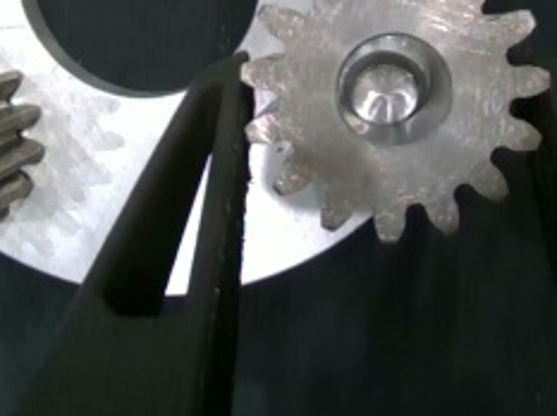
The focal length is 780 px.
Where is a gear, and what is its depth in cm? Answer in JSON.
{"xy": [393, 84], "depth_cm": 10.6}
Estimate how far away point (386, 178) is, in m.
0.10
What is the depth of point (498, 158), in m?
0.16
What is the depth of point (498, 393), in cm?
17.1
